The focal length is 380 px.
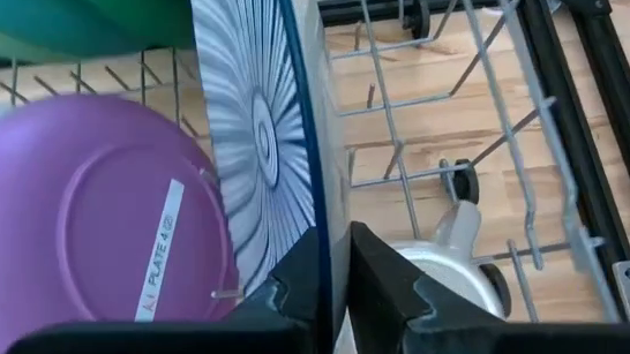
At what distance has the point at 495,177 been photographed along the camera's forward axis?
35.5 centimetres

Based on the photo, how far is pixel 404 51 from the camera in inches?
15.37

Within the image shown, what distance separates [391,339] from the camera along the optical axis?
0.216ft

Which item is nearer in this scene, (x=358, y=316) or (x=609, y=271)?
(x=358, y=316)

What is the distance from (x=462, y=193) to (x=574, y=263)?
114mm

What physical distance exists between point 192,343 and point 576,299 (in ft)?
1.269

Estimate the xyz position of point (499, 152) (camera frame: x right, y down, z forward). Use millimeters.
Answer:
(176, -23, 362)

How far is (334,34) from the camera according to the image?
0.398 meters

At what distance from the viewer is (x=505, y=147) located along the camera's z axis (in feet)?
1.189

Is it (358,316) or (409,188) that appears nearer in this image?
(358,316)

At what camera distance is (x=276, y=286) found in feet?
0.221

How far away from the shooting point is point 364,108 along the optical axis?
0.375 m

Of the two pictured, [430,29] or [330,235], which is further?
[430,29]

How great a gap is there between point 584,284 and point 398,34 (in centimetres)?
29.3

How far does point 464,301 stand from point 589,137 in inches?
14.65

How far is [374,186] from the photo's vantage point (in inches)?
14.05

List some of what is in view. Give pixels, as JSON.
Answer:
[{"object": "blue-and-white striped plate", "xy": [256, 121]}, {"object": "purple plate", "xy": [84, 225]}]

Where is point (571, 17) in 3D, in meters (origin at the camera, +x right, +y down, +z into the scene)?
(0.267, -0.166, 0.395)
